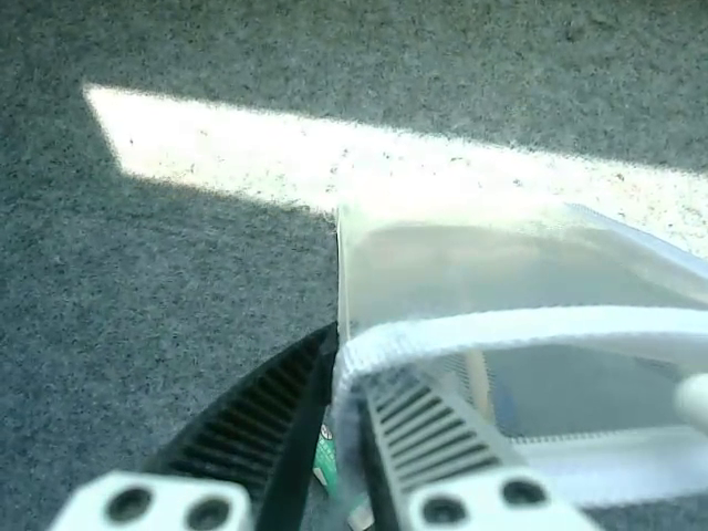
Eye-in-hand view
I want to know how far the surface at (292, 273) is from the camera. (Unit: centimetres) 29.3 cm
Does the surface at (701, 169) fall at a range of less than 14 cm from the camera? No
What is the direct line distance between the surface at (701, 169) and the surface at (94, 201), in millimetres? 369 mm
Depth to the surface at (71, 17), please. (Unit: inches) 12.2 in
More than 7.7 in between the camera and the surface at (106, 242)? Yes
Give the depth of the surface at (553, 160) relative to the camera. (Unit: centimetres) 30.7 cm
